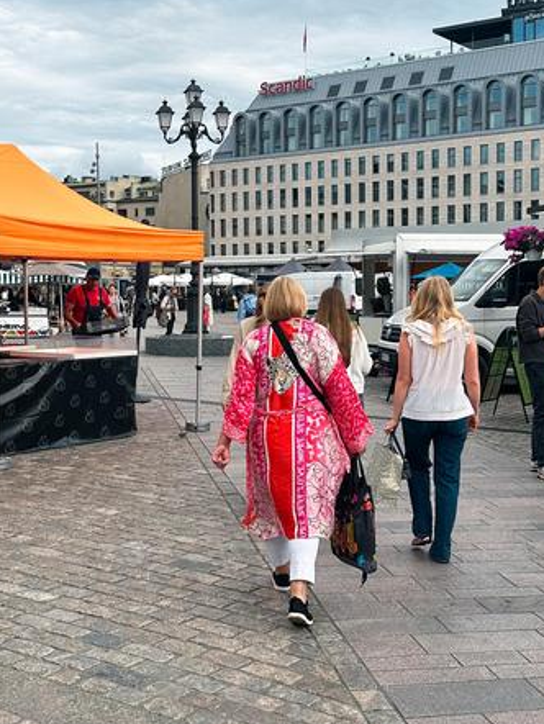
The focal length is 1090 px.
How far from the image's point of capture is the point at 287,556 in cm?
572

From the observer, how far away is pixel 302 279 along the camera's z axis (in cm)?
3706

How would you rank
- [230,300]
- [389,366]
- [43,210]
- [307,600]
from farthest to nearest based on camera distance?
1. [230,300]
2. [389,366]
3. [43,210]
4. [307,600]

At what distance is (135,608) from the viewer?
5498 mm

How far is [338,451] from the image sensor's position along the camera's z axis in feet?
17.9

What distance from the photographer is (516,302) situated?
59.5 ft

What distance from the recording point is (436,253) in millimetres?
24535

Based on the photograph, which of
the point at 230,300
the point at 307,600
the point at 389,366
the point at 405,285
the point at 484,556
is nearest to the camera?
the point at 307,600

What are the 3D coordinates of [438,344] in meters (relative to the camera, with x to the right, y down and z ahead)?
(0.98, -0.10, 6.49)

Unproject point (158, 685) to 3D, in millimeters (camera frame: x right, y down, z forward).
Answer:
(-459, 1297, 4423)

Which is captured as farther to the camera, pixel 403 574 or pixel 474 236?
pixel 474 236

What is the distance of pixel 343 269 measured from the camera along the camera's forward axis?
2937 cm

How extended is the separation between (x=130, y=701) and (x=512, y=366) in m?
11.2

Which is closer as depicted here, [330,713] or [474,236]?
[330,713]

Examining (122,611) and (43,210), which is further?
(43,210)

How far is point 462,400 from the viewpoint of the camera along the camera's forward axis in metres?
6.51

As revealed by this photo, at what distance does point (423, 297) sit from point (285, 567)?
1.93 meters

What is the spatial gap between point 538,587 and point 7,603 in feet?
9.27

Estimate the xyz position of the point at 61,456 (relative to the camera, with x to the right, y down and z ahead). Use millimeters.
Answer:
(-2074, 924, 10731)

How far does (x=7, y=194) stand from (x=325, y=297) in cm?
581

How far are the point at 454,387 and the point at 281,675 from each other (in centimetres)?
246

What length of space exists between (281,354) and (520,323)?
15.9 feet

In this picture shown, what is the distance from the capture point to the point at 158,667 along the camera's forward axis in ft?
15.2
